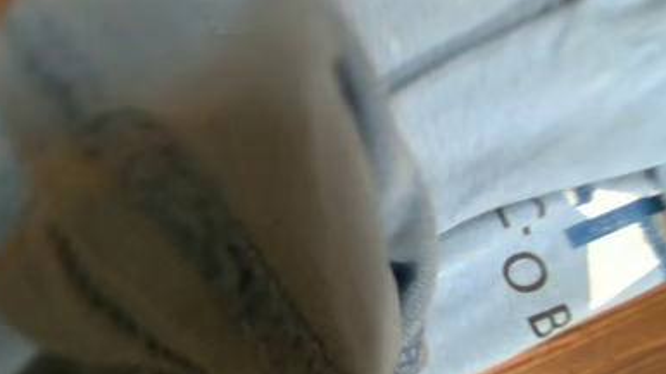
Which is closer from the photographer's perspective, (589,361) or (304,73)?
(304,73)

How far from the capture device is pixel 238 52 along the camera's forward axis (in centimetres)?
16.1

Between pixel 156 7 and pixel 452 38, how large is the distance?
0.281 feet

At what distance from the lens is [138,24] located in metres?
0.159

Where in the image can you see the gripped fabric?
[183,230]

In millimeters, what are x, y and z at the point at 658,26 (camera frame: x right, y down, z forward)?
(99, -49, 169)

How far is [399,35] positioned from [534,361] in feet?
0.407

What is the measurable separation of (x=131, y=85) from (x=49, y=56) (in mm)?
24

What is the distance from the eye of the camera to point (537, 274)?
18.8cm

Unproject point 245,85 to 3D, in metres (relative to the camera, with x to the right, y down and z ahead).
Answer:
(-0.024, -0.028, 0.157)

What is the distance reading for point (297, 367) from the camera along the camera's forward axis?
86mm

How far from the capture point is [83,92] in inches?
6.05

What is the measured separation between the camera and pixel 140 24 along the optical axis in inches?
6.25

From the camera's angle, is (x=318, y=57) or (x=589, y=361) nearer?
(x=318, y=57)

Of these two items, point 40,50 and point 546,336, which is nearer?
point 40,50

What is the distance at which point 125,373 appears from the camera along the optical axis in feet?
0.486

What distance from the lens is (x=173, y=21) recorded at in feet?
0.526
